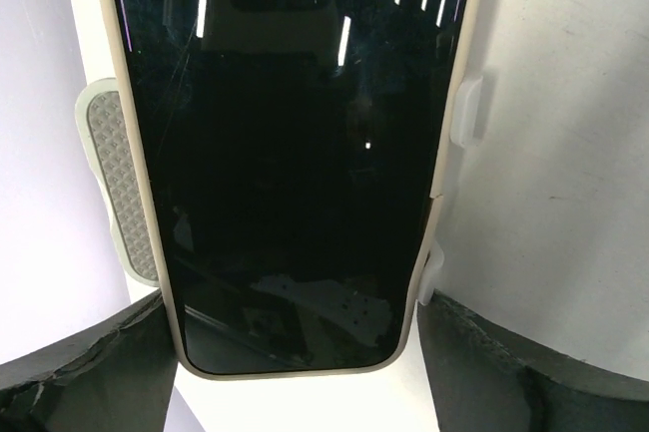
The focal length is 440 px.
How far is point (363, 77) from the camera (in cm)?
8.9
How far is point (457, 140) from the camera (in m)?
0.106
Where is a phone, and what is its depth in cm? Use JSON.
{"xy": [287, 94], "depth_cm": 8.9}
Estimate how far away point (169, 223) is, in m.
0.104
